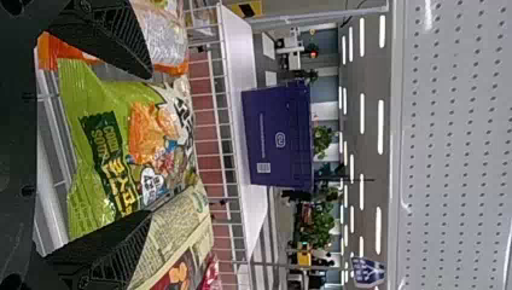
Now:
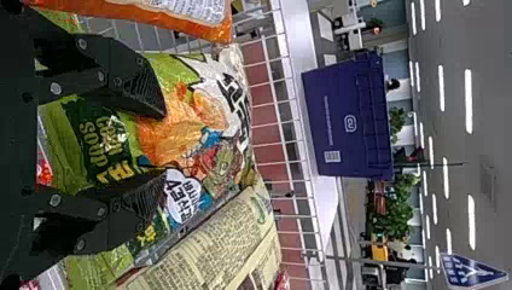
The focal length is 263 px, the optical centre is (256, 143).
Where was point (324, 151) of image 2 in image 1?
[257, 162]
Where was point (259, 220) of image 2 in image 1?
[197, 210]
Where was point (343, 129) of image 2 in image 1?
[274, 144]
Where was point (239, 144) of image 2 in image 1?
[187, 151]
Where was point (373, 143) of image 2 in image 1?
[298, 158]
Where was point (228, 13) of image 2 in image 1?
[187, 57]
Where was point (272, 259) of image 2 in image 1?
[206, 240]
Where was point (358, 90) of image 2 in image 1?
[288, 111]
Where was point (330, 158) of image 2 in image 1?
[261, 169]
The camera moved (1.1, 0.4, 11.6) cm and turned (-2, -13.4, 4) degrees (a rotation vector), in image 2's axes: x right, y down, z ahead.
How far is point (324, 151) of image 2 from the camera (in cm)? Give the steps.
Match in image 1: (257, 162)
Lens distortion: small
Without the rotation = (257, 162) rotated by (2, 13.4, -4) degrees = (321, 151)
Shift in x = 321 − 324 = -3 px, too small to triangulate
Estimated depth ≈ 122.0 cm
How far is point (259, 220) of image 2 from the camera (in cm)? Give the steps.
Match in image 1: (197, 210)
Lens distortion: small
Without the rotation = (197, 210) rotated by (2, 13.4, -4) degrees = (264, 201)
Shift in y = 201 − 220 = -19 px
Pixels from centre = 201 − 143 = 58 px
Depth = (focal length × move down − pixels from centre × move ahead) / shift = (263 × 0.4 − 58 × 11.6) / (-19) = (105.2 − 672.8) / (-19) = -567.6 / (-19) = 29.9 cm
